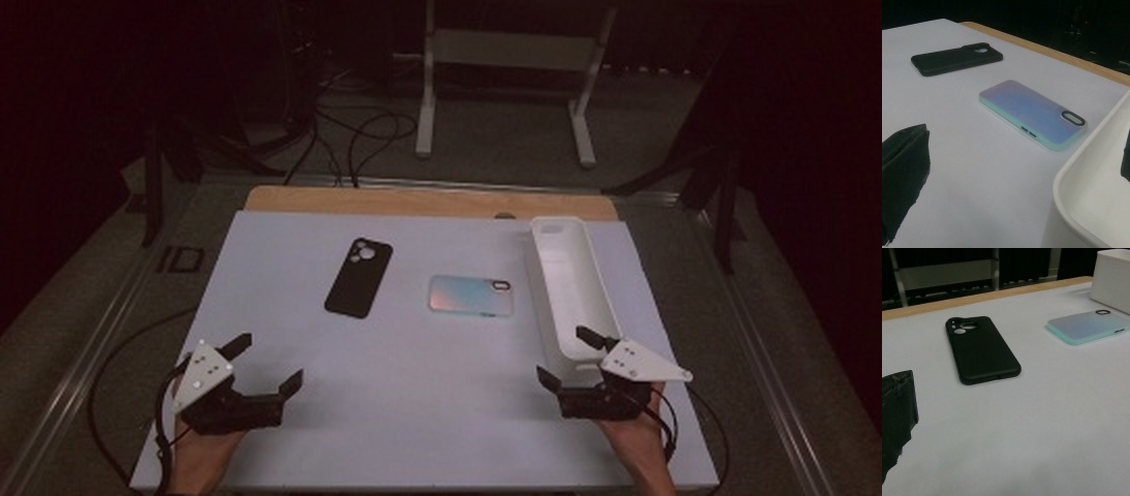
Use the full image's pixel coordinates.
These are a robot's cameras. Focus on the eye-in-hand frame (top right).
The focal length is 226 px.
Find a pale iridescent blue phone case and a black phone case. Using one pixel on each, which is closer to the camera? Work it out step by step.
Pale iridescent blue phone case: at (1032, 113), depth ≈ 30.0 cm
Black phone case: at (955, 58), depth ≈ 41.8 cm
Compare the depths: 30.0 < 41.8
Closer: pale iridescent blue phone case
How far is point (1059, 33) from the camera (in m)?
1.562
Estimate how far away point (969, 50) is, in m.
0.455
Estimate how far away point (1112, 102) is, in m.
0.345
